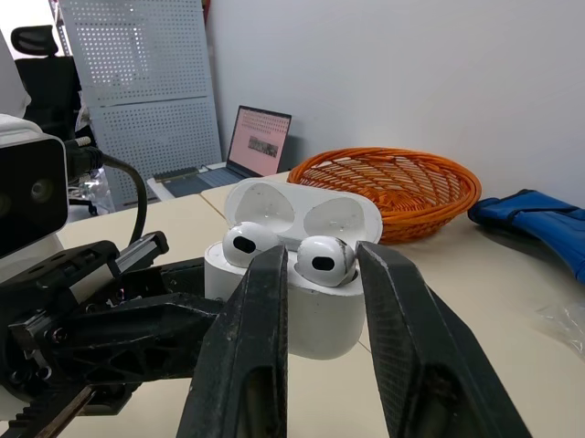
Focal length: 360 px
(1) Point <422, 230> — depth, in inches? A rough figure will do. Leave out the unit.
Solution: 19
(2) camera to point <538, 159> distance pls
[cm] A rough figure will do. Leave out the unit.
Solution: 54
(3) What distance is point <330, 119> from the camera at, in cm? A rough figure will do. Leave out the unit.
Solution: 91
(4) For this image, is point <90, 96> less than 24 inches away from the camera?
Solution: No.
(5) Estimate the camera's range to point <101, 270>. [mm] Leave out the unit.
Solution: 141
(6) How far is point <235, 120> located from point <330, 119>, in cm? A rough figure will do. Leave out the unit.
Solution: 48
